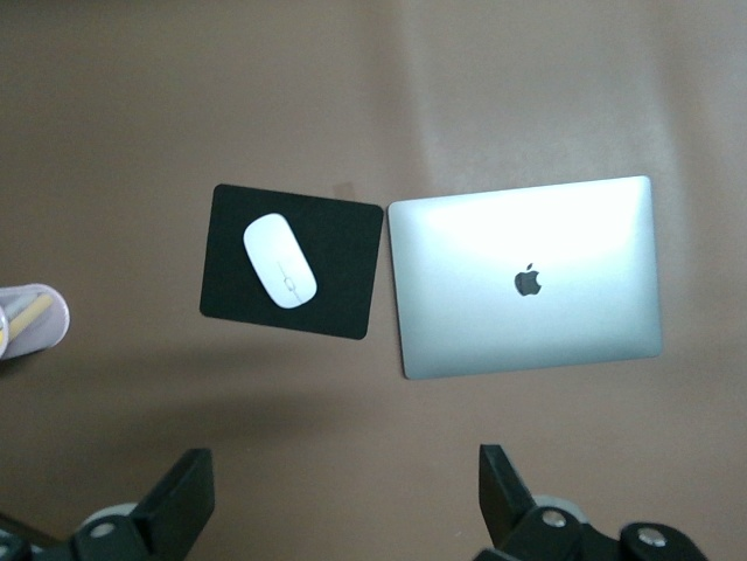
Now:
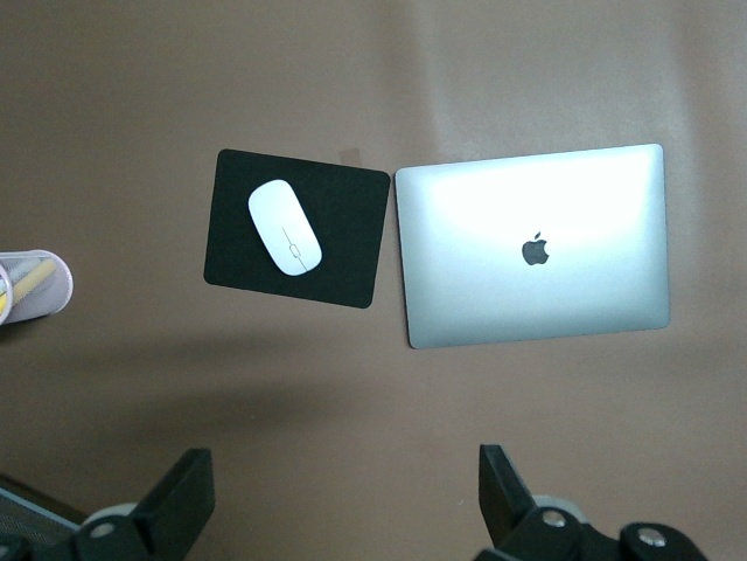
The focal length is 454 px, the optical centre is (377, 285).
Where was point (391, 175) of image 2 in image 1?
[384, 209]
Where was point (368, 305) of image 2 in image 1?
[363, 336]
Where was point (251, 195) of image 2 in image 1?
[246, 229]
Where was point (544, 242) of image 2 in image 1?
[536, 273]
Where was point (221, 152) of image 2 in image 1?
[216, 187]
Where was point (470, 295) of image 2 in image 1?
[464, 325]
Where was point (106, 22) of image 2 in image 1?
[105, 62]
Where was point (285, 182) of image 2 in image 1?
[280, 216]
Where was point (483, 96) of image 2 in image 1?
[474, 130]
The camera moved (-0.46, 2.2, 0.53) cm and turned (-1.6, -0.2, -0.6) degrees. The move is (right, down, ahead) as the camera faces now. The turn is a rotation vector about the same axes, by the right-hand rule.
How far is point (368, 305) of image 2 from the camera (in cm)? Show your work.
Same point in image 1: (363, 336)
Lens distortion: small
Without the rotation = (363, 336) rotated by (1.6, 0.2, 0.6) degrees = (364, 323)
Shift in y = 323 - 305 = 18 px
Pixels from centre = 323 - 285 = 38 px
Depth = (focal length * move down - pixels from centre * move ahead) / shift = (454 * 2.2 - 38 * 0.53) / 18 = (998.8 - 20.14) / 18 = 978.66 / 18 = 54.4 cm
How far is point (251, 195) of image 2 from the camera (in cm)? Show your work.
Same point in image 1: (246, 229)
Lens distortion: small
Without the rotation = (246, 229) rotated by (1.6, 0.2, 0.6) degrees = (248, 215)
Shift in y = 215 - 195 = 20 px
Pixels from centre = 215 - 285 = -70 px
Depth = (focal length * move down - pixels from centre * move ahead) / shift = (454 * 2.2 - (-70) * 0.53) / 20 = (998.8 - (-37.1)) / 20 = 1035.9 / 20 = 51.8 cm
